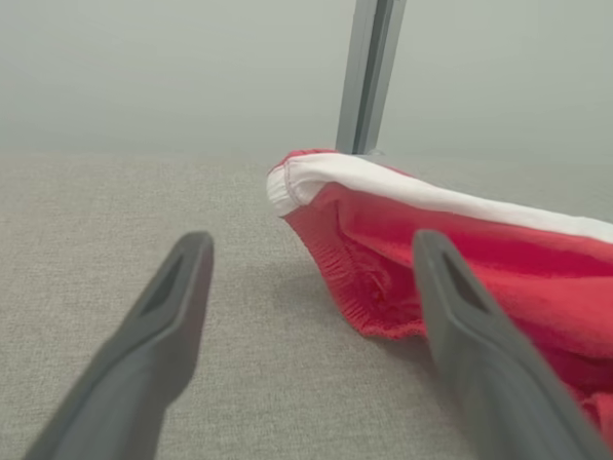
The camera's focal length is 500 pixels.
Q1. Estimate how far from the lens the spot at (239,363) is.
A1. 23.1 cm

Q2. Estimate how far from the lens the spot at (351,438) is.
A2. 20.4 cm

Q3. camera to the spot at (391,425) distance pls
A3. 21.1 cm

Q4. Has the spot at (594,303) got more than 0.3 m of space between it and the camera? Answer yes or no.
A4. no

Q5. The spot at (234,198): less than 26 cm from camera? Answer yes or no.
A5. no

